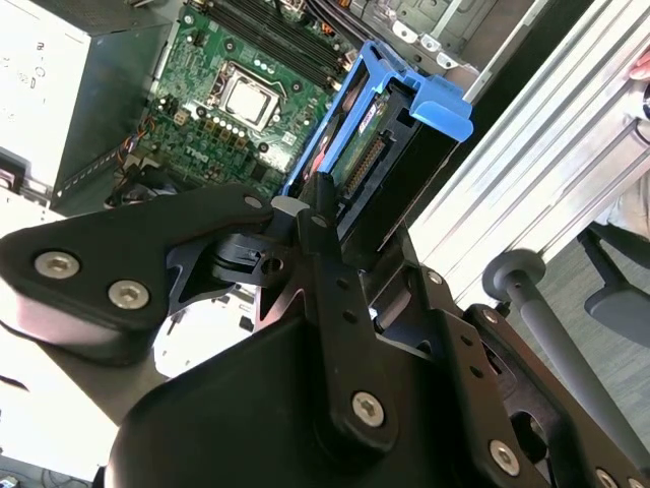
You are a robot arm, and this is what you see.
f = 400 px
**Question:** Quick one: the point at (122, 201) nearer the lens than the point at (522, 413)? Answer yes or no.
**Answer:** No

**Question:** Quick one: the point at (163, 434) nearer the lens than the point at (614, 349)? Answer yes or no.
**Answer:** Yes

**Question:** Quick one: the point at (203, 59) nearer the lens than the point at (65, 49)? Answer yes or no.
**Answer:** No

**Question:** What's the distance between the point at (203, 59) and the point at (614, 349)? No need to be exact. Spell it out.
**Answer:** Two hundred ten centimetres

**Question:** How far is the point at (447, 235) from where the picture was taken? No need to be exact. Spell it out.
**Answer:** Fifty-one centimetres

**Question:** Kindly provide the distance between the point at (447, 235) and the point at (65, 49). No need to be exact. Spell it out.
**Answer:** Forty-three centimetres

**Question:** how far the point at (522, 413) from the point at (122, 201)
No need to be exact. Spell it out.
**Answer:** Thirty-four centimetres

